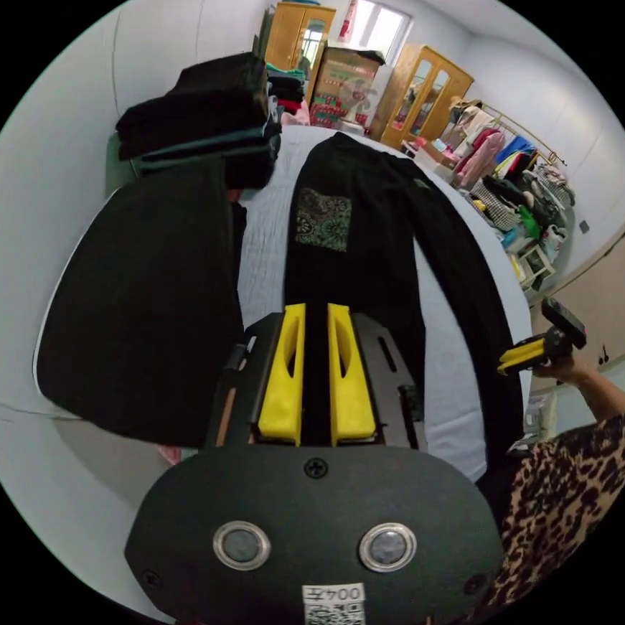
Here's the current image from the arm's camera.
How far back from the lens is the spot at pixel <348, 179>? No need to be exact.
19 in

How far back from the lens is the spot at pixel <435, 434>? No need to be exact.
11 in

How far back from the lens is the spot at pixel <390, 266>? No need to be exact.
15 in

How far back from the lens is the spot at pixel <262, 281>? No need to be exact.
13 in

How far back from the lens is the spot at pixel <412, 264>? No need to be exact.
16 in

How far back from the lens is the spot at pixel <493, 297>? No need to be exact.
17 in

